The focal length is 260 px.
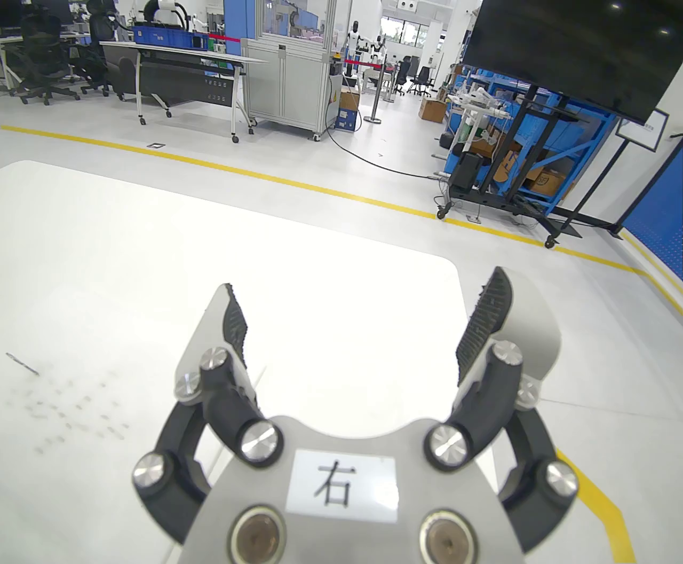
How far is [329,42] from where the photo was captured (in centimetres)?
257.1

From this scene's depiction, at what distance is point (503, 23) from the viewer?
1.43m

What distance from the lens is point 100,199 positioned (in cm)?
45.1

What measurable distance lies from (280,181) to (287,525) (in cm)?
235.4

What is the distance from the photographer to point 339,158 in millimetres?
2812

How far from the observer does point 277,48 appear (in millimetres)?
2631

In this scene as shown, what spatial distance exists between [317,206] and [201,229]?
1615 mm

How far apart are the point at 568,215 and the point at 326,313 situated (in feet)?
10.71

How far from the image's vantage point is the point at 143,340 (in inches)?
11.22

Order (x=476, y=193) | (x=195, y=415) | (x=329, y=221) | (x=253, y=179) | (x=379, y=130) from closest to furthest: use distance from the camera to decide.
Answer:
(x=195, y=415), (x=329, y=221), (x=253, y=179), (x=476, y=193), (x=379, y=130)

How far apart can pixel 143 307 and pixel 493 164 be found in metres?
2.60

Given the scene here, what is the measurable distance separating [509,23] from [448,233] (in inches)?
53.50

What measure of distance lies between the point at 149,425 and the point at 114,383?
65 mm

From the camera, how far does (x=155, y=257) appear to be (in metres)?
0.38

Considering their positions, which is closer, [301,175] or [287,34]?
[301,175]

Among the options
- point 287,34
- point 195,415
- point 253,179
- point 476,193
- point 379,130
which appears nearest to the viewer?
point 195,415

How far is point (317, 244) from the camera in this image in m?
0.47

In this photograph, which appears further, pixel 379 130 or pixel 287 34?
pixel 379 130

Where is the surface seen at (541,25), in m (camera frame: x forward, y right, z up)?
(1.390, 1.182, 1.465)

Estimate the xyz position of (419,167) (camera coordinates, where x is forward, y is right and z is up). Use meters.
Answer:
(3.013, 0.882, 1.189)

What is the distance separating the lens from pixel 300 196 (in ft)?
6.76

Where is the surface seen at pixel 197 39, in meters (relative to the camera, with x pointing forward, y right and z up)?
(2.265, -1.429, 2.195)

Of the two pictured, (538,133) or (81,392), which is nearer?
(81,392)
